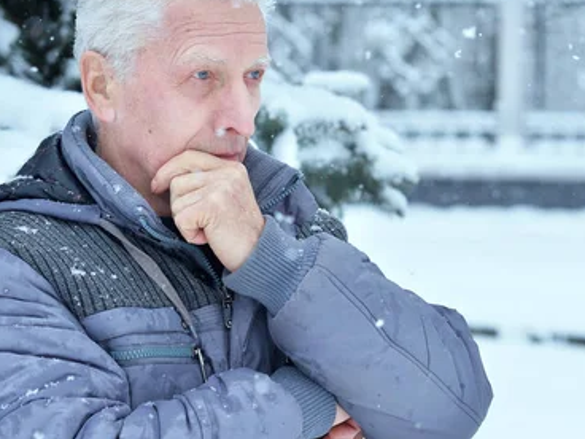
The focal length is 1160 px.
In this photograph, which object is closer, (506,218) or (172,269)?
(172,269)

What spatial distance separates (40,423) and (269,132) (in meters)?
2.28

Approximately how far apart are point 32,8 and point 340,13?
8156 mm

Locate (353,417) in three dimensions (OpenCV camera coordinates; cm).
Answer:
(9, 29, 169)

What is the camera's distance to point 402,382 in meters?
1.65

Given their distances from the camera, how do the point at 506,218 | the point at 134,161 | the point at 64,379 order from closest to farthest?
1. the point at 64,379
2. the point at 134,161
3. the point at 506,218

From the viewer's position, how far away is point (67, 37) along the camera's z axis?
3.70 metres

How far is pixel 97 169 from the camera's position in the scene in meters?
1.70

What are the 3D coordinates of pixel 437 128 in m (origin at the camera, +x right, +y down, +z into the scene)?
(1.44, -0.90, 11.39)

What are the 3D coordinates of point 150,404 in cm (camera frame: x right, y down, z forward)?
(-18, 24, 151)

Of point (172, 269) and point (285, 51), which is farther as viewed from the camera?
point (285, 51)

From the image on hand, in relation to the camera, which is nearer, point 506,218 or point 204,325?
point 204,325

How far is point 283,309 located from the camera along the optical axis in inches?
63.7

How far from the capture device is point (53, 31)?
146 inches

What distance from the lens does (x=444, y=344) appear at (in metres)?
1.71

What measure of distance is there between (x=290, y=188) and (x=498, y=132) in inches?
376

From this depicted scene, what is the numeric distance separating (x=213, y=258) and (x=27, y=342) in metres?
0.35

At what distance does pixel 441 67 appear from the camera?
11481mm

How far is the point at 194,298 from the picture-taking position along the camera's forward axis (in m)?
1.69

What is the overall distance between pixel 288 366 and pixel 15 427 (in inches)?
16.0

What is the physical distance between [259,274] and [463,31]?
10.1 meters

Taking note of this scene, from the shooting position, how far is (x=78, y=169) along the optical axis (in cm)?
174

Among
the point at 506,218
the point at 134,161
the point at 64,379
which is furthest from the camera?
the point at 506,218
